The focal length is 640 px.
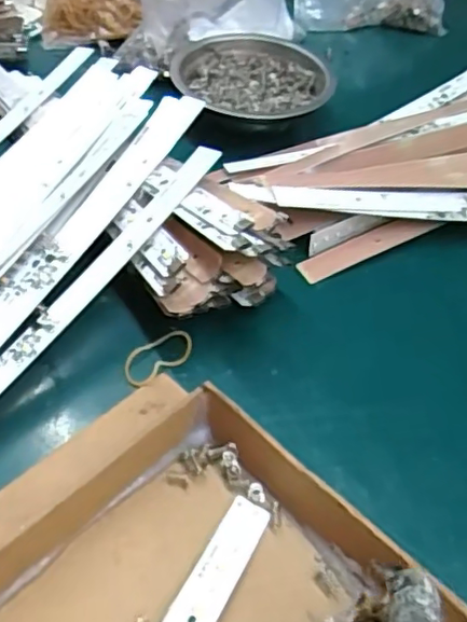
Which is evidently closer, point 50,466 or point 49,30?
point 50,466

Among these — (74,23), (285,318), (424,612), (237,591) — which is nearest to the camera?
(424,612)

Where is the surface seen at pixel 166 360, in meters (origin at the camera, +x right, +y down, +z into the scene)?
(-0.036, 0.026, 0.350)

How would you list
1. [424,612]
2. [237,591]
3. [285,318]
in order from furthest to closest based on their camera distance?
[285,318] > [237,591] > [424,612]

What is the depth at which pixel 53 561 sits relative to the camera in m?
0.277

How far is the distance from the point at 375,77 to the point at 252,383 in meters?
0.477

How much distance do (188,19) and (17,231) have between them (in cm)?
29.5

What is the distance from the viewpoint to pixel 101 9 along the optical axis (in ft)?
1.846

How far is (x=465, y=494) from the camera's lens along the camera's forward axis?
0.320 m

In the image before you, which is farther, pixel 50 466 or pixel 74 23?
pixel 74 23

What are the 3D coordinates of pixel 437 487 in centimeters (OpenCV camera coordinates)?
(9.5, 8.2, 32.0)

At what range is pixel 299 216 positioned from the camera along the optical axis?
15.92 inches

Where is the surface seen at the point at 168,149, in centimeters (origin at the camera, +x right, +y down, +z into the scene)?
(-3.9, -9.9, 38.4)

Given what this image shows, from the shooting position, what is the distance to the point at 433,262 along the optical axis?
0.415 m

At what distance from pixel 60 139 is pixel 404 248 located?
0.766 ft

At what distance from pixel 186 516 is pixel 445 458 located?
131 millimetres

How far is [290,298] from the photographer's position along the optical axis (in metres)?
0.391

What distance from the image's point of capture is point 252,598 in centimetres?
27.4

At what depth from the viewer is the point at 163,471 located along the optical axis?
1.005 ft

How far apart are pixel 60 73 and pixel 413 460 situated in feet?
1.168

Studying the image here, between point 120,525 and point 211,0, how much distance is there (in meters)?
0.475

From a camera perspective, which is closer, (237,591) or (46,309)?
(237,591)

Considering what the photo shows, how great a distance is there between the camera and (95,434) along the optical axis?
318 mm
